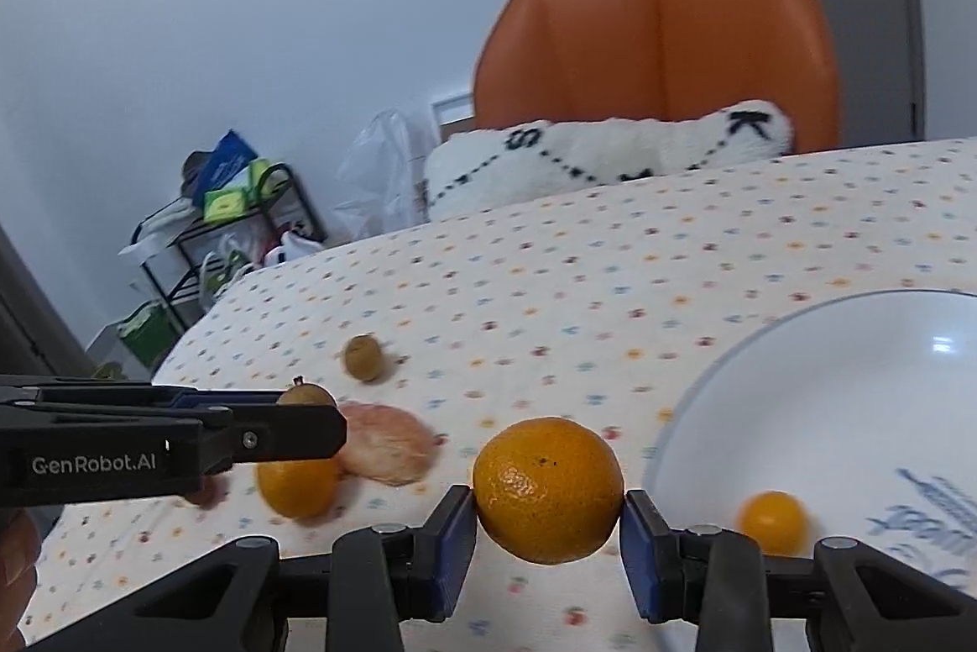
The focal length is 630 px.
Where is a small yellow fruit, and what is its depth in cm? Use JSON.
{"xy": [774, 518], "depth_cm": 19.4}
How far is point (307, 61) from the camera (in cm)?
154.9
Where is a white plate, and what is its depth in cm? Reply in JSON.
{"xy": [900, 412], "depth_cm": 22.8}
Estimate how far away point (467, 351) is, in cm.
35.6
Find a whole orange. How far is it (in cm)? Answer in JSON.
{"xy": [545, 481], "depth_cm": 13.3}
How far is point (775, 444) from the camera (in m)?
0.230
